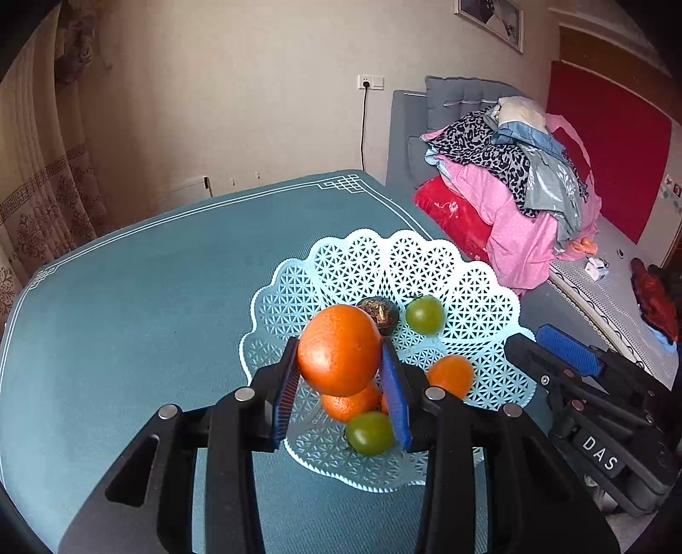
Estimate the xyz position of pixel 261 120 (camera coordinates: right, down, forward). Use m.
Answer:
(-0.386, -0.801, 1.102)

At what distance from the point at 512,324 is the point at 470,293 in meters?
0.052

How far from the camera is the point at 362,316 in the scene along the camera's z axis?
0.364 feet

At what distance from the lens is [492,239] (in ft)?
3.400

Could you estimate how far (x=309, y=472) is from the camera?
5.82 inches

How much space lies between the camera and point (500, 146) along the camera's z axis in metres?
0.955

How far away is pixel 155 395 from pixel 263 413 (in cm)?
18.0

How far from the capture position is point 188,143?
0.996m

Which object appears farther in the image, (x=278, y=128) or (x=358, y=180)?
(x=278, y=128)

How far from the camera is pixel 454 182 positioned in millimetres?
1224

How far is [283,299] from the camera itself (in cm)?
21.2

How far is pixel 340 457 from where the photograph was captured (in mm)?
129

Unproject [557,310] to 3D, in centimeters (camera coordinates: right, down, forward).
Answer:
(92.9, 13.0, 81.8)

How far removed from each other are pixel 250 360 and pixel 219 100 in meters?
1.292

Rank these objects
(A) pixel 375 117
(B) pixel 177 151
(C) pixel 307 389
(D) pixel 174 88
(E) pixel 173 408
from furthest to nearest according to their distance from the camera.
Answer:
(A) pixel 375 117
(B) pixel 177 151
(D) pixel 174 88
(C) pixel 307 389
(E) pixel 173 408

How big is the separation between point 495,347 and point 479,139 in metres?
1.422

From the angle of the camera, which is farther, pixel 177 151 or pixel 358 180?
pixel 177 151

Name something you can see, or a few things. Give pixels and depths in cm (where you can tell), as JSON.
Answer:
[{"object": "green tomato", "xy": [368, 432], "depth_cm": 13.3}, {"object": "basket", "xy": [489, 307], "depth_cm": 20.1}, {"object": "dark wrinkled fruit", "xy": [379, 315]}, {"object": "teal tablecloth", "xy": [149, 298], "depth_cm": 25.0}]
